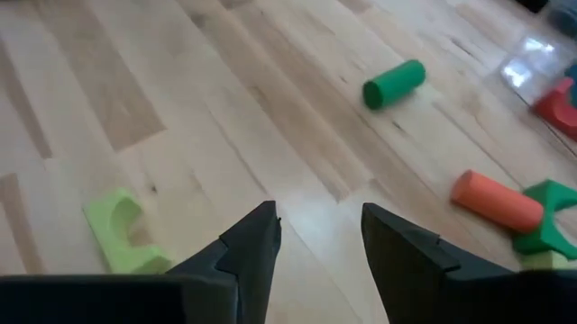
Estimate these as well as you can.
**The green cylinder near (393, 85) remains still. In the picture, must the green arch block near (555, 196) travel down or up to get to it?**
up

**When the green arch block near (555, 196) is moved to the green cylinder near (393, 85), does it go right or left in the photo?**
left

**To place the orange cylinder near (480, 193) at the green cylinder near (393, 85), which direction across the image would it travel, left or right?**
left

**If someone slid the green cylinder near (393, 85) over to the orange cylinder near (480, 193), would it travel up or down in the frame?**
down

